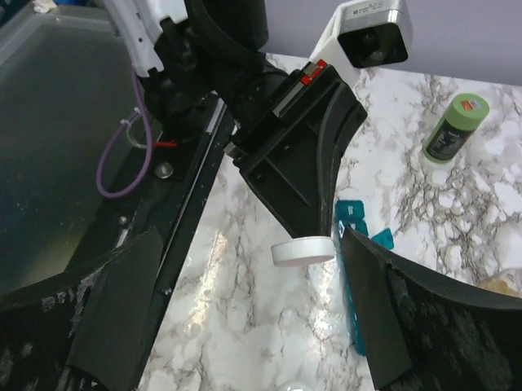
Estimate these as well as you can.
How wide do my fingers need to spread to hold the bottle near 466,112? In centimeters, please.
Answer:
4.6 cm
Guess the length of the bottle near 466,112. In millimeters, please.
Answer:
114 mm
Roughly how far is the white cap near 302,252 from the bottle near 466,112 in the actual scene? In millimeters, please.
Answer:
391 mm
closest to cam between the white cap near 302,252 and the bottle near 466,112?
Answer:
The white cap
